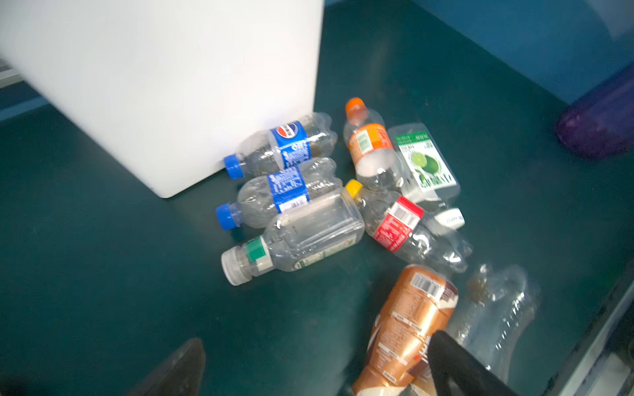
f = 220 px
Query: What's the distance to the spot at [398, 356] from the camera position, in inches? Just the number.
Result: 8.0
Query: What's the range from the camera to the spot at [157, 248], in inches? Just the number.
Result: 11.0
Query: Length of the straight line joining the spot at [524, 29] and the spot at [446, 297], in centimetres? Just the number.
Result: 58.4
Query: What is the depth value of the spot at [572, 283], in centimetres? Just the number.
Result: 29.2
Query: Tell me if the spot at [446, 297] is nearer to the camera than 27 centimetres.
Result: yes
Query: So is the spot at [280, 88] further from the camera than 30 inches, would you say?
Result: no
